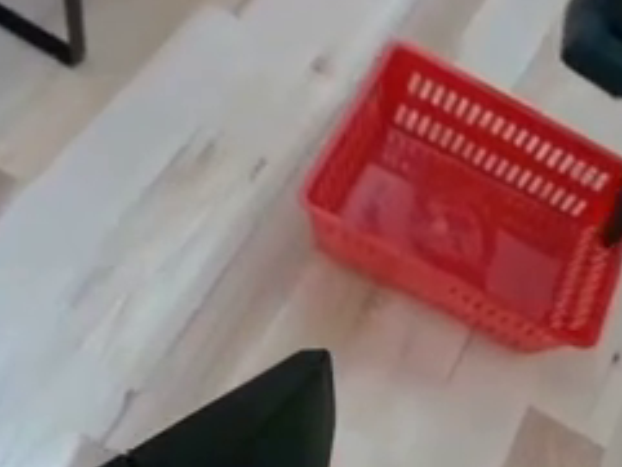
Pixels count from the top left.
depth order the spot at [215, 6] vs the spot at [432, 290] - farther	spot at [215, 6]
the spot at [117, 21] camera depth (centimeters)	48.0
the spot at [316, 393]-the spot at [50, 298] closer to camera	spot at [316, 393]
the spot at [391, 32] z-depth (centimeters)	51.1
